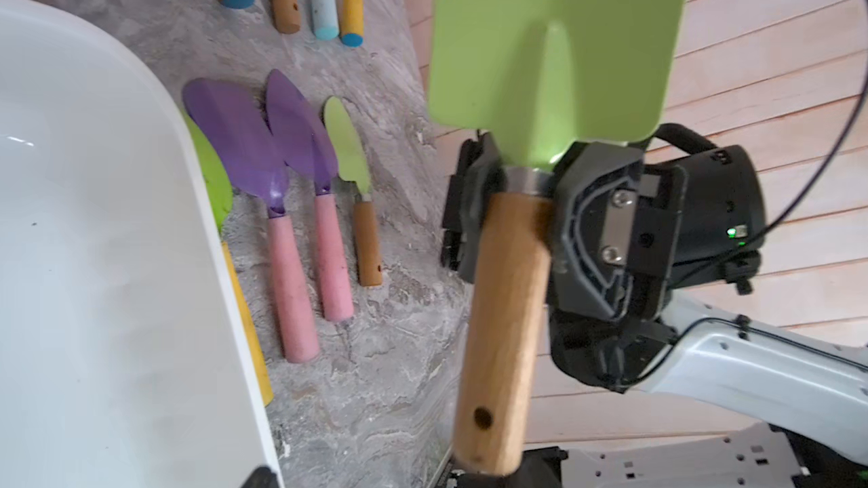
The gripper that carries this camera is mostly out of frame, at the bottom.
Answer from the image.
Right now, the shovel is 12.4 centimeters from the gripper tips.
